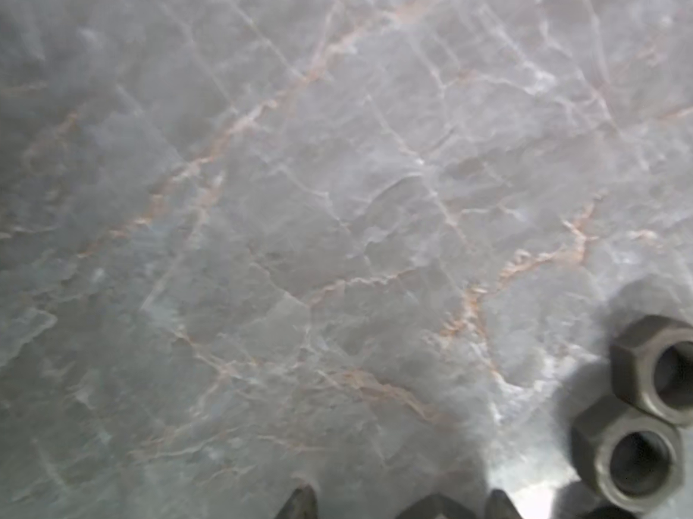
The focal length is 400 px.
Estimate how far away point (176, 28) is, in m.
0.09
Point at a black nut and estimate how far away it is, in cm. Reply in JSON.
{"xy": [626, 446], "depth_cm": 9.6}
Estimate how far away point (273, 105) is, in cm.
9.2
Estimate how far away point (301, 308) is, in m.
0.09
